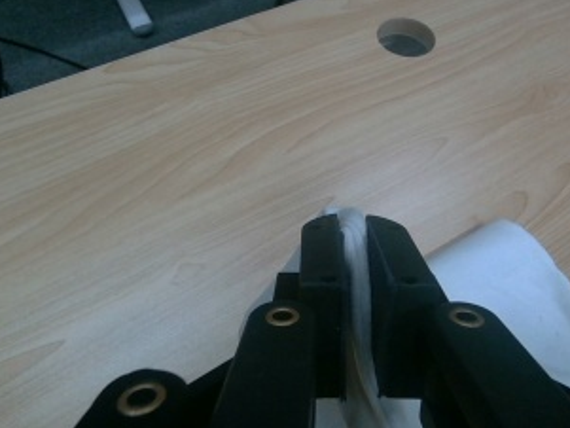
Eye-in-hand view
* **the point at (243, 226) observed depth (centimetres):** 26.1
* **the point at (330, 334) observed depth (centimetres):** 7.6
* **the point at (428, 209) observed depth (centimetres):** 26.4
* **the point at (356, 285) observed depth (centimetres):** 9.0
* **the point at (42, 290) observed depth (centimetres):** 24.3
* **the point at (343, 254) observed depth (centimetres):** 8.8
* **the point at (69, 303) z-depth (centimetres):** 23.9
